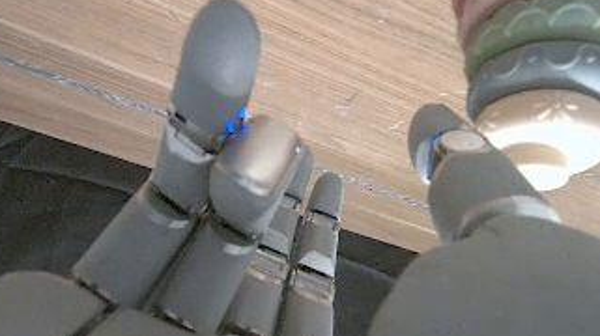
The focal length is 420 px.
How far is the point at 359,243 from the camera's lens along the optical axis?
0.86 m

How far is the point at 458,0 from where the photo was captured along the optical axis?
0.22 meters

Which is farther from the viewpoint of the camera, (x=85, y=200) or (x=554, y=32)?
(x=85, y=200)

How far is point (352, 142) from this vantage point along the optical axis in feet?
1.54

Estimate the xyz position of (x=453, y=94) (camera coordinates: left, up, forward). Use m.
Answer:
(-0.120, 0.051, 0.350)

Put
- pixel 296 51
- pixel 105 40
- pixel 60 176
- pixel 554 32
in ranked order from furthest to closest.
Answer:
pixel 60 176 > pixel 105 40 > pixel 296 51 > pixel 554 32

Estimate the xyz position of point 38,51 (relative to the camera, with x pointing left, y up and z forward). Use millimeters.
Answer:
(261, 105, 423)

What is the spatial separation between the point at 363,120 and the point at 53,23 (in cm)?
28.8

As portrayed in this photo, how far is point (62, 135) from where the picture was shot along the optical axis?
65.2 cm

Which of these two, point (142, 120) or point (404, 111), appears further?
point (142, 120)

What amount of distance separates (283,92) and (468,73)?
0.21 metres

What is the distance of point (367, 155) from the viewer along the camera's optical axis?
0.49 metres

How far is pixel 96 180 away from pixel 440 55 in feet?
1.88

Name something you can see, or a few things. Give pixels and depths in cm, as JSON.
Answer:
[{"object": "tower", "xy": [565, 2], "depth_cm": 17.5}]

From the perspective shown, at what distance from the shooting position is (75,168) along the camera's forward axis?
2.202 ft

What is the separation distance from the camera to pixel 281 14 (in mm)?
305

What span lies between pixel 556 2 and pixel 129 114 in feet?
1.52

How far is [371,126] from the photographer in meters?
0.43
